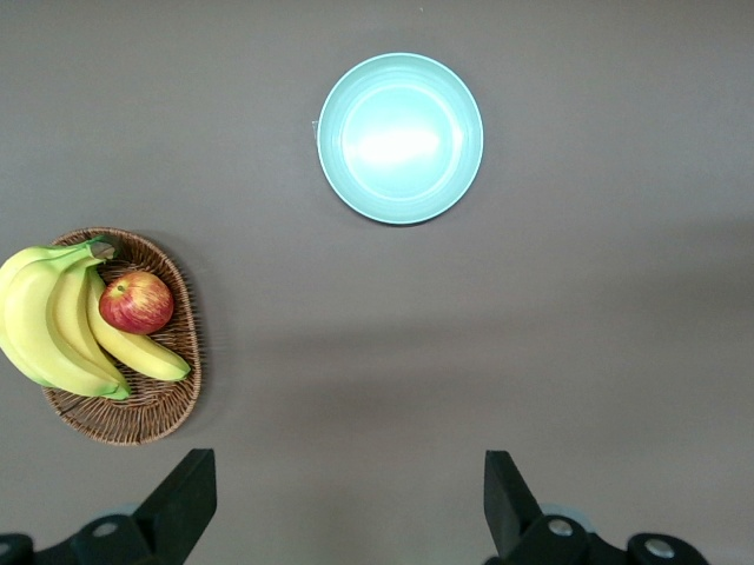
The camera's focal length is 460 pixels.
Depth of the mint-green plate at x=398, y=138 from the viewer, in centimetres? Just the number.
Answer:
55.5
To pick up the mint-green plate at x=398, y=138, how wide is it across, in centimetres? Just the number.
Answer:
20.0
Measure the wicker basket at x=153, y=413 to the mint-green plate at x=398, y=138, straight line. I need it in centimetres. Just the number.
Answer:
47.1
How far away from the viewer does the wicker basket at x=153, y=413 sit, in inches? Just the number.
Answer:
23.3
